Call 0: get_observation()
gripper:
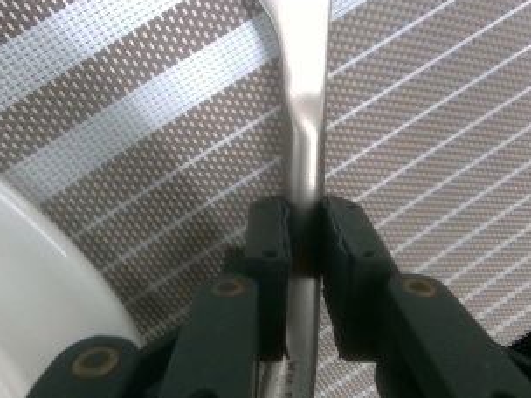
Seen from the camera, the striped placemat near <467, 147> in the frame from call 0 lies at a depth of 13.2 cm.
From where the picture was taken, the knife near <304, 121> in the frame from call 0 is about 8.6 cm away.
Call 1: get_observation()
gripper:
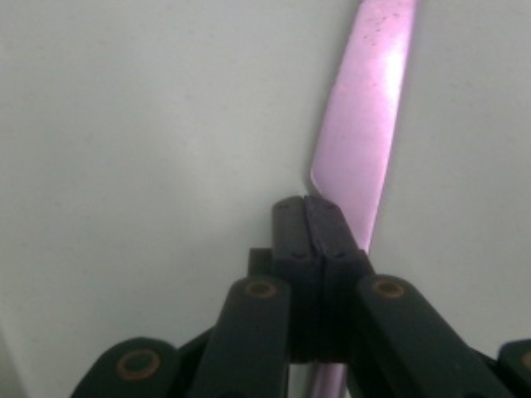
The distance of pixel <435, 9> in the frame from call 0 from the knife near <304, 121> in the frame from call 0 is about 6.4 cm.
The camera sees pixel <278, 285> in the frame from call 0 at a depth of 7.1 cm.
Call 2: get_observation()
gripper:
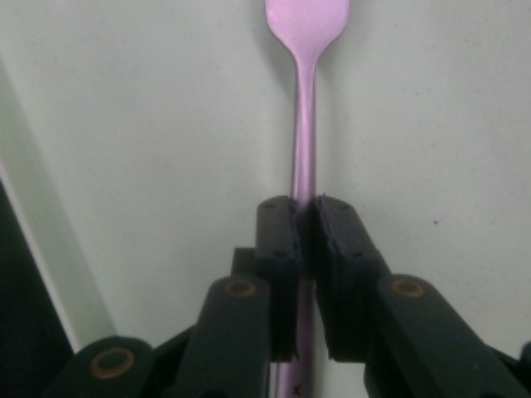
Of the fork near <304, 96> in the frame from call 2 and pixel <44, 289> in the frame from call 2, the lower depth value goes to the fork near <304, 96> in the frame from call 2.
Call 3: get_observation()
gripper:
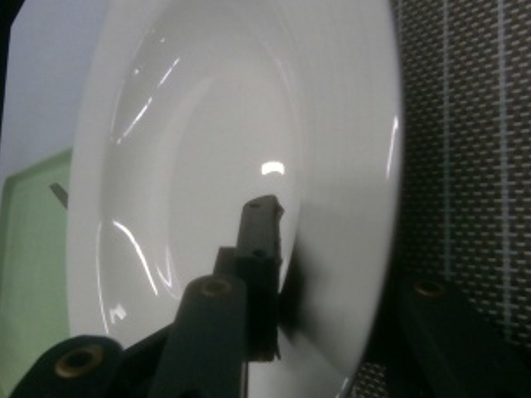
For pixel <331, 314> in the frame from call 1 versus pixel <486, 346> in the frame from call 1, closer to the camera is pixel <331, 314> in the frame from call 1.
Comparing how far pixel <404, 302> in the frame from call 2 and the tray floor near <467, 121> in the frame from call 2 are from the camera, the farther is the tray floor near <467, 121> in the frame from call 2.
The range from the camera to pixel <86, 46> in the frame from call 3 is 35.3 cm.
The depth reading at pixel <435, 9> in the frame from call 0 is 11.4 cm.
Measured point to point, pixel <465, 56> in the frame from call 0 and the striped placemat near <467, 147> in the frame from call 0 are 3.1 cm apart.
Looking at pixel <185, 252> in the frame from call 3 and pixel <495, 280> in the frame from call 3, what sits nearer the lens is pixel <495, 280> in the frame from call 3.
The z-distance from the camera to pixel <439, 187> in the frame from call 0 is 13.4 cm.
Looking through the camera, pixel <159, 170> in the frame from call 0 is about 10.8 cm away.
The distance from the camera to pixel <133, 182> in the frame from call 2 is 12.9 cm.
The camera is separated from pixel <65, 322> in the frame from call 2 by 12.9 cm.
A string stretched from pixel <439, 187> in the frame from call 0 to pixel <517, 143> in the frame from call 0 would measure 3.4 cm.
